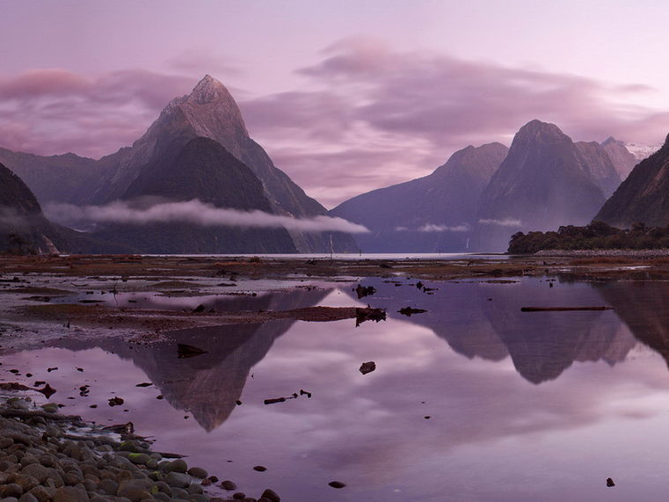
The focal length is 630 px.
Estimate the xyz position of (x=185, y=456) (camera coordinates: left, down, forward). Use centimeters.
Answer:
(286, 396, 1201)

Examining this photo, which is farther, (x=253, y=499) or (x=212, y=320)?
(x=212, y=320)

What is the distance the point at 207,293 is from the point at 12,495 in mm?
48405

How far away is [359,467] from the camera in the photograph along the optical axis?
1174 cm

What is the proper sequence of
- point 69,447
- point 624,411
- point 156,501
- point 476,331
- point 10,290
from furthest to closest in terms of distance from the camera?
point 10,290 → point 476,331 → point 624,411 → point 69,447 → point 156,501

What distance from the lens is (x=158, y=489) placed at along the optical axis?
31.7 feet

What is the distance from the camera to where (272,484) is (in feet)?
35.3

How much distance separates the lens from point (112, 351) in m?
24.3

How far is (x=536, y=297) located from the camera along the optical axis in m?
51.7

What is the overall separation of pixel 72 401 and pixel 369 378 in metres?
8.79

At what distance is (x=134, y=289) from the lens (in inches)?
2392

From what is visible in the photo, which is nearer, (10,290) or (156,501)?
(156,501)

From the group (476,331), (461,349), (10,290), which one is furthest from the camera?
(10,290)

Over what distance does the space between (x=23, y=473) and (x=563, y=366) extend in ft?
57.9

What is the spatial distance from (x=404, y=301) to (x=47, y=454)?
40.8 meters

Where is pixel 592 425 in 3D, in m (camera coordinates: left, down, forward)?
(-5.81, 3.92, 14.36)

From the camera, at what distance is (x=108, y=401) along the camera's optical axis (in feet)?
53.1

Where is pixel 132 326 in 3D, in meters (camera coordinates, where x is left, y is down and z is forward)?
(10.24, 3.84, 31.54)

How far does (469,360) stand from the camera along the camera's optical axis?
23.4m

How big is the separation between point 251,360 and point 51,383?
274 inches

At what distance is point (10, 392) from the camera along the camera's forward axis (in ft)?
54.5

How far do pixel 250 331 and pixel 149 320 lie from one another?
22.7 feet
